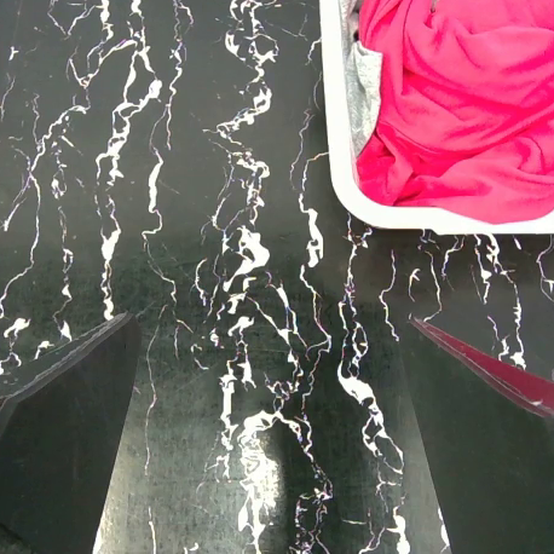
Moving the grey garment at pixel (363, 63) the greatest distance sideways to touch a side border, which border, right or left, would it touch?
left
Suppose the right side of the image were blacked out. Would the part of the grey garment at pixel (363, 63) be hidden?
yes
